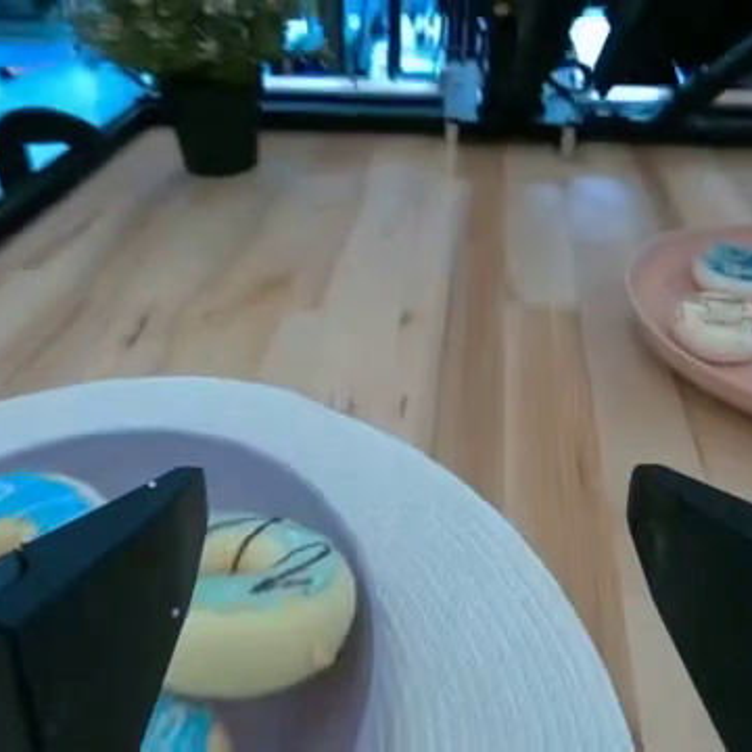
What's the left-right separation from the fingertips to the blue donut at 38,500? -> 12 centimetres left.
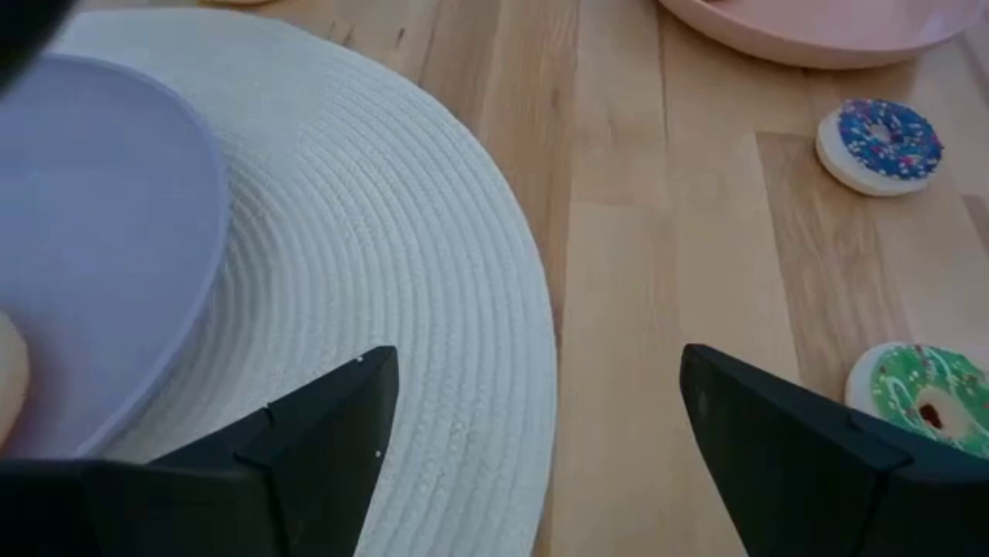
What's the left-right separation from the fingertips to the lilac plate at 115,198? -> 16 centimetres left.
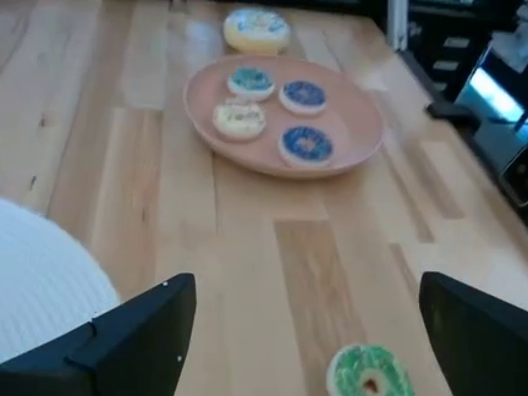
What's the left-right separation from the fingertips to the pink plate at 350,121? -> 6 centimetres right.
